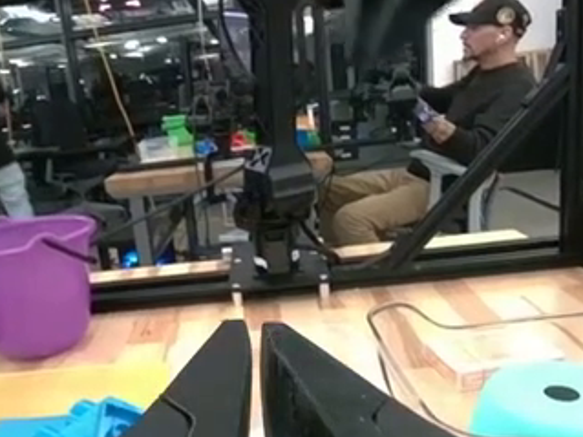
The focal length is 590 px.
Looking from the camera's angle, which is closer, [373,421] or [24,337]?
[373,421]

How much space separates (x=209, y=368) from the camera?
0.271 feet

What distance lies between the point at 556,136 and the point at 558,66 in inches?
4.45

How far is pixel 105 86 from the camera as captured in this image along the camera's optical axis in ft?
15.230

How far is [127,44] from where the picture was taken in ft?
15.188

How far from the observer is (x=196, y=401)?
7.1 cm

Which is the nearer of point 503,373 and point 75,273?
point 503,373

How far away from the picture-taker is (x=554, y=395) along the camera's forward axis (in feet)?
1.100

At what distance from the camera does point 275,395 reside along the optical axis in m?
0.089

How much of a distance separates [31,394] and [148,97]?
4.479 meters

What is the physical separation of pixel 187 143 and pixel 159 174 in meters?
0.420

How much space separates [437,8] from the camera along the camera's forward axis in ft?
1.398

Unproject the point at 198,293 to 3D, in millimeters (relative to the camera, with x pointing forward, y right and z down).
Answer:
(755, -122, 97)

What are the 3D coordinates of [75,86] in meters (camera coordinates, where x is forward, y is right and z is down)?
(4.592, -1.729, -1.058)

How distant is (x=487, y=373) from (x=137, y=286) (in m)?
0.466

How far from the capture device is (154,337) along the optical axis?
65.4 centimetres

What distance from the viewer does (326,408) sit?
0.071m

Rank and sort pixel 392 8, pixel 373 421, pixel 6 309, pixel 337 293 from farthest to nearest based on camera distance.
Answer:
pixel 337 293 → pixel 6 309 → pixel 392 8 → pixel 373 421

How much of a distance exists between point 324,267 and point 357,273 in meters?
0.043

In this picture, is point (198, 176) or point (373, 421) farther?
point (198, 176)

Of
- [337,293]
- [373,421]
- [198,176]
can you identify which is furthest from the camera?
[198,176]

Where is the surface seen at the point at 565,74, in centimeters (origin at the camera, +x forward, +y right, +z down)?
(73.1, 30.7, -16.3)

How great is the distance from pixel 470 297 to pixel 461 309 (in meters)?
0.042
